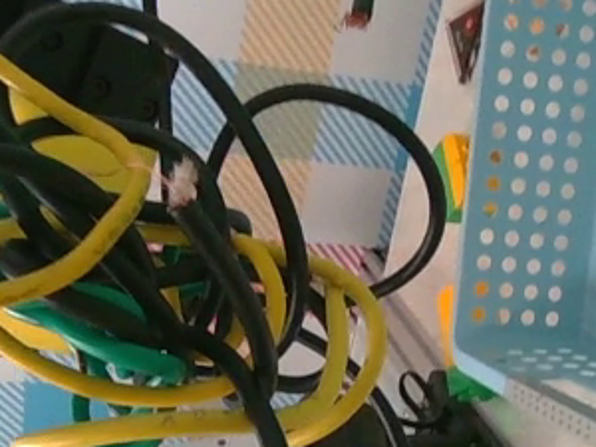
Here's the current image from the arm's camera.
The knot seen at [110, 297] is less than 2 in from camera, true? nope
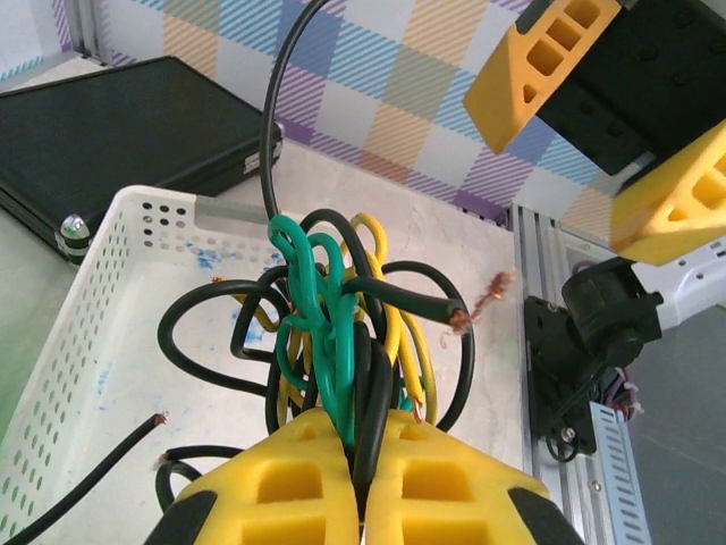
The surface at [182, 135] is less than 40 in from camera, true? yep
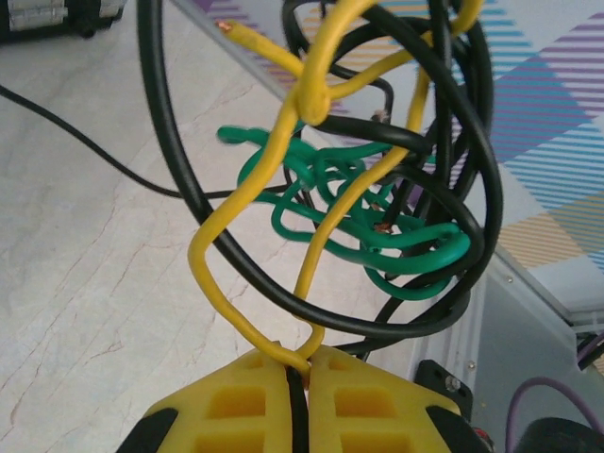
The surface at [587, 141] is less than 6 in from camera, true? nope
